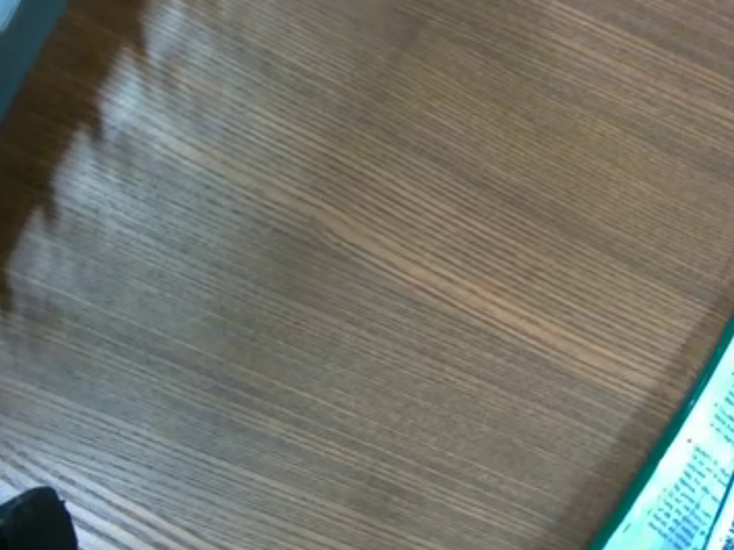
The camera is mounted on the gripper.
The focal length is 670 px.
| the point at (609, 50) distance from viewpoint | 28.2 centimeters |
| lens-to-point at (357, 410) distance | 26.5 centimeters |
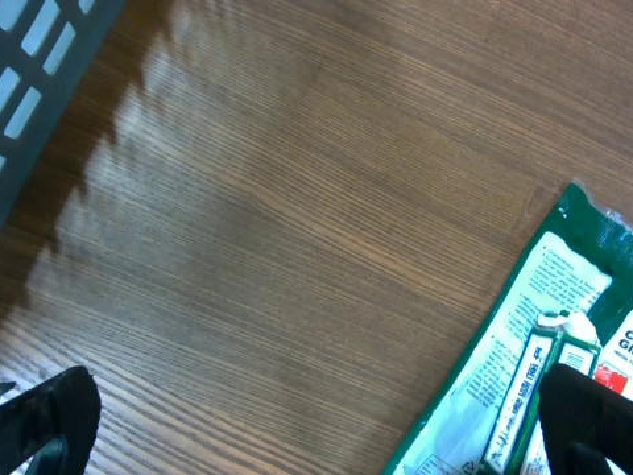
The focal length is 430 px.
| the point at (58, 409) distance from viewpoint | 7.9 centimeters |
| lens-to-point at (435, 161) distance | 28.2 centimeters |
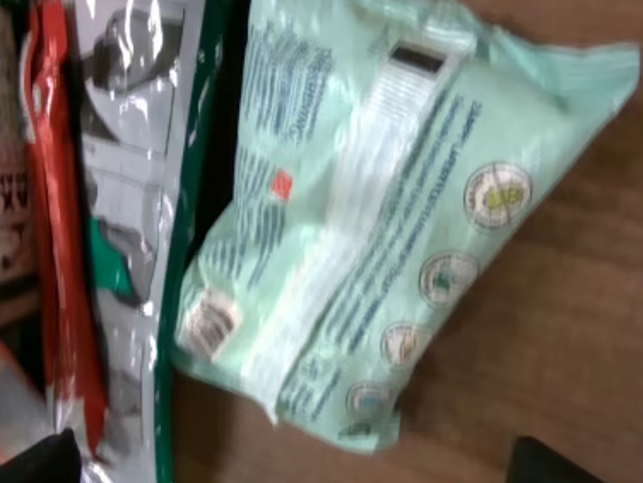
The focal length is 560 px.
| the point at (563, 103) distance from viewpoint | 10.5 centimeters |
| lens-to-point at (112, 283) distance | 16.6 centimeters |
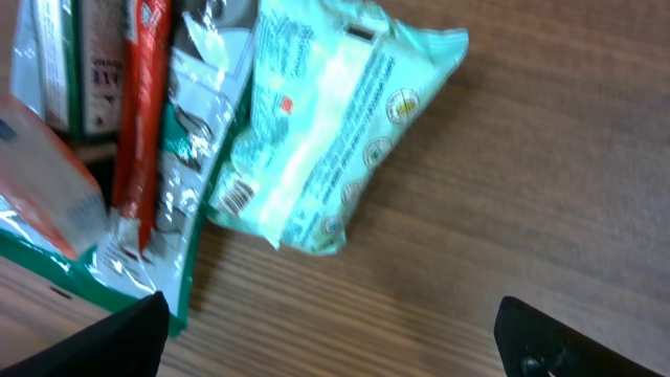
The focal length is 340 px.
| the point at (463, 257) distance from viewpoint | 16.9 centimeters |
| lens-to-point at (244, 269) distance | 20.0 centimeters |
